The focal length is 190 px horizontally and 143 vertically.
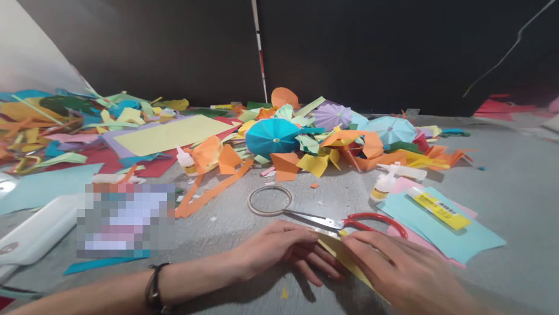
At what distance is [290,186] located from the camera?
41.1cm

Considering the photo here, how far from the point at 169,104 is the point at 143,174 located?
528mm

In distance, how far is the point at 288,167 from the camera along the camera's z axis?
447 millimetres

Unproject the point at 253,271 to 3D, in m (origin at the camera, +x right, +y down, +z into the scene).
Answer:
(-0.029, 0.173, 0.219)

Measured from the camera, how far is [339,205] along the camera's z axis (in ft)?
1.19

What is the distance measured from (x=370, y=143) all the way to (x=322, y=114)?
198 mm

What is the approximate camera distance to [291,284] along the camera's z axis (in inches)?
9.81

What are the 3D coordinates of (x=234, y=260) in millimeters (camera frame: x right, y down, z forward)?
(-50, 155, 219)

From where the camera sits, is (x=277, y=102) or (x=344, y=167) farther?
(x=277, y=102)

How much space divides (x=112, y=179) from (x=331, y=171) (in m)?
0.49

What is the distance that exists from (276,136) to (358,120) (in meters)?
0.31

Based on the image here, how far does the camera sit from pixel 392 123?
1.704ft

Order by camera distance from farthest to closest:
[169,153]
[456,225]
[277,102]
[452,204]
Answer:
[277,102] > [169,153] > [452,204] > [456,225]

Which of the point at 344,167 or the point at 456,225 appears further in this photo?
the point at 344,167

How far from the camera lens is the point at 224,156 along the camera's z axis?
1.469ft

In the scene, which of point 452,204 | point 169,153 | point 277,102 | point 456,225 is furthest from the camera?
point 277,102

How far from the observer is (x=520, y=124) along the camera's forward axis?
2.164 ft

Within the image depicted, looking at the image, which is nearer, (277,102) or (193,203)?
(193,203)

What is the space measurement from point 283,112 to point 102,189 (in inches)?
18.74

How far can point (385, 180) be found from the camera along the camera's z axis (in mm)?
332

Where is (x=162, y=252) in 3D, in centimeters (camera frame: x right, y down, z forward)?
(-17.6, 19.2, 30.0)

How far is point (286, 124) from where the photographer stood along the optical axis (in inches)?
18.56

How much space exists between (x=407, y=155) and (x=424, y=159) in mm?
40
